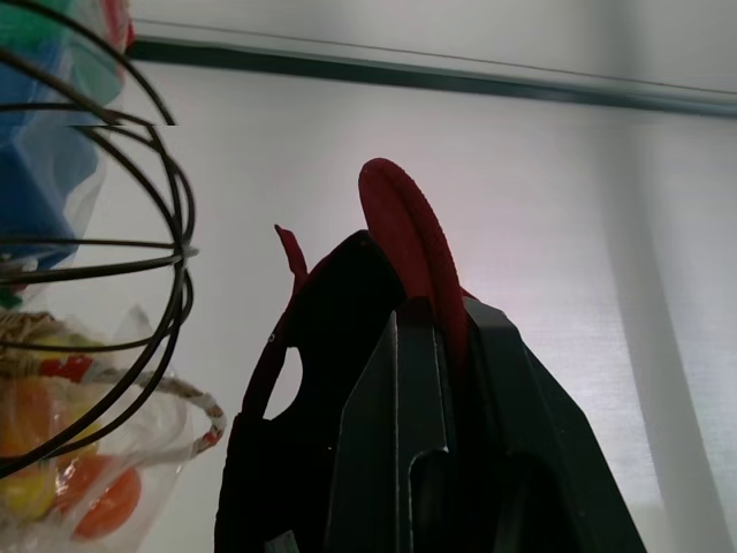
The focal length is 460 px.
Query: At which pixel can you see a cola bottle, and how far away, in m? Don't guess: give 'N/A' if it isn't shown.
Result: N/A
